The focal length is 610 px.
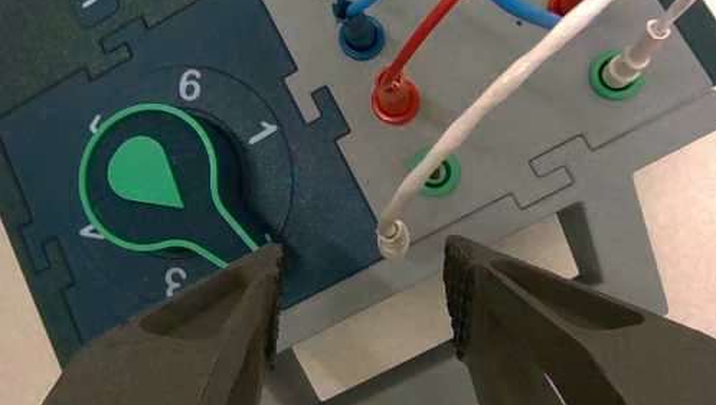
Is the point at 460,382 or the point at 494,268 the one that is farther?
the point at 460,382

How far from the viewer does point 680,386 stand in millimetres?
78

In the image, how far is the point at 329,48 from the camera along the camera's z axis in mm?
186

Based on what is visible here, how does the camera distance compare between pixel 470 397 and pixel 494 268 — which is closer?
pixel 494 268

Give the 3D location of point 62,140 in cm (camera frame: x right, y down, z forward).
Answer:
(-9.7, -2.0, 19.5)

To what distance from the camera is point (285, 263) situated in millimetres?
184

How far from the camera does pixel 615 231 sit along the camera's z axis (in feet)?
0.57

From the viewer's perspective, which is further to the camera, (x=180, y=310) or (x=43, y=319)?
(x=43, y=319)

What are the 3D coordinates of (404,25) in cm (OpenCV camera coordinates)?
(1.4, -5.4, 18.3)

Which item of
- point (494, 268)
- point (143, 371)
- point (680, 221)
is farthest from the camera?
point (680, 221)

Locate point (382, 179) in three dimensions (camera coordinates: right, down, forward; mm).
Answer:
(7, -7, 182)

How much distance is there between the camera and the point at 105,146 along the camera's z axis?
0.17 m

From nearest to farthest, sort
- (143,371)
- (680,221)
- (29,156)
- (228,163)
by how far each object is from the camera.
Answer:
(143,371)
(228,163)
(29,156)
(680,221)

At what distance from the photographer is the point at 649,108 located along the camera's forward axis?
173 millimetres

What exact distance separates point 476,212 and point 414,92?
0.04m

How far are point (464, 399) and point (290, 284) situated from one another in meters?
0.06

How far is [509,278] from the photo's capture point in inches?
4.44

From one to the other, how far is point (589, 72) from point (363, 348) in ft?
0.50

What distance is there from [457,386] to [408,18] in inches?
4.25

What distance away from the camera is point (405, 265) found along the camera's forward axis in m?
0.18

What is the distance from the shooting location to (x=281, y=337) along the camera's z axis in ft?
0.60

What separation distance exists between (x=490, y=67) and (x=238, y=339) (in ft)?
0.39

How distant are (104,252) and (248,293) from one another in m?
0.11
